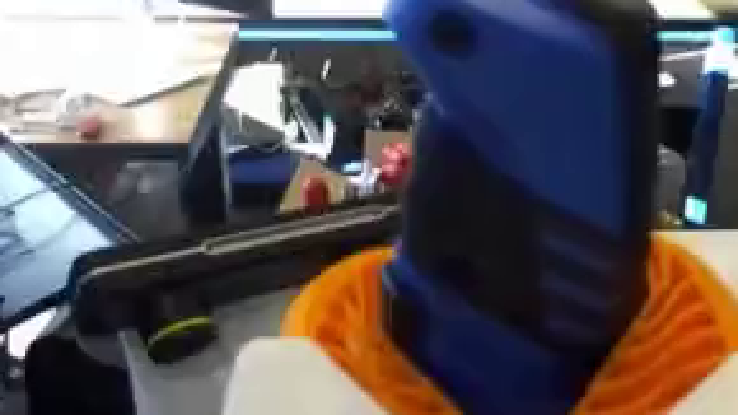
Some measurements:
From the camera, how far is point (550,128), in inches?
Close to 6.2 in.
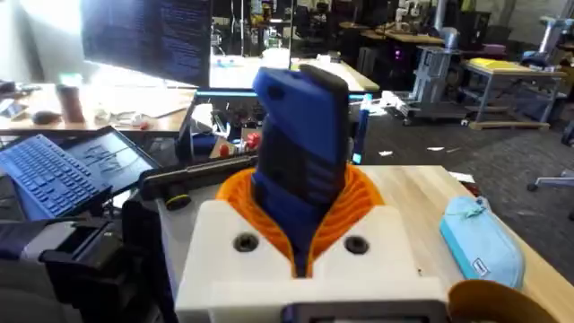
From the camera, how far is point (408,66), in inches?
Close to 190.6 in.
